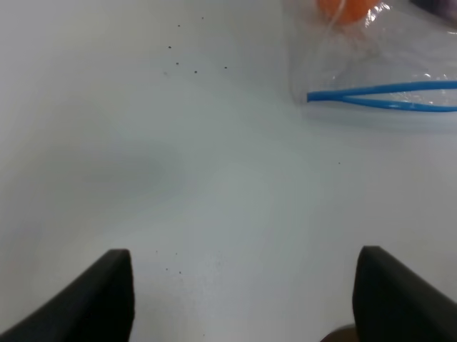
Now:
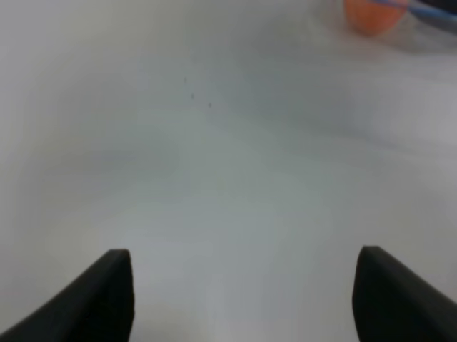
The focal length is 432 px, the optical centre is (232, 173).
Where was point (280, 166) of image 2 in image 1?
[269, 128]
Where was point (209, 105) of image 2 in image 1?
[196, 69]
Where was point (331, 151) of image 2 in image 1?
[322, 113]
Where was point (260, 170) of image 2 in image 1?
[249, 132]
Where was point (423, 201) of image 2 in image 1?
[418, 160]
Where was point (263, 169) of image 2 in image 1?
[252, 131]
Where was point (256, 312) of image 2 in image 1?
[246, 270]
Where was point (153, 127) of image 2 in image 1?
[137, 90]
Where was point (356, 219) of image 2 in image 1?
[349, 178]
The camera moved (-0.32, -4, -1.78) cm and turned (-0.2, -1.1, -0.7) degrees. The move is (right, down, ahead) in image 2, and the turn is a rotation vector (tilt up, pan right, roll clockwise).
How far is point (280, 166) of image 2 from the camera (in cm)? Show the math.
Same point in image 1: (269, 128)
Lens distortion: small
With the camera's turn undone = (269, 128) rotated by (0.2, 1.1, 0.7) degrees = (278, 127)
Disparity in y = 127 - 166 = -39 px
Pixels from centre = 127 - 173 = -46 px
Depth = (focal length * move down - pixels from centre * move ahead) / disparity = (432 * (-4) - (-46) * (-1.78)) / (-39) = (-1728 - 81.88) / (-39) = -1809.88 / (-39) = 46.4 cm
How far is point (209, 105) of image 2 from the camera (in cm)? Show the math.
Same point in image 1: (196, 69)
Lens distortion: small
With the camera's turn undone = (196, 69) rotated by (0.2, 1.1, 0.7) degrees = (206, 67)
Disparity in y = 67 - 105 = -38 px
Pixels from centre = 67 - 173 = -106 px
Depth = (focal length * move down - pixels from centre * move ahead) / disparity = (432 * (-4) - (-106) * (-1.78)) / (-38) = (-1728 - 188.68) / (-38) = -1916.68 / (-38) = 50.4 cm
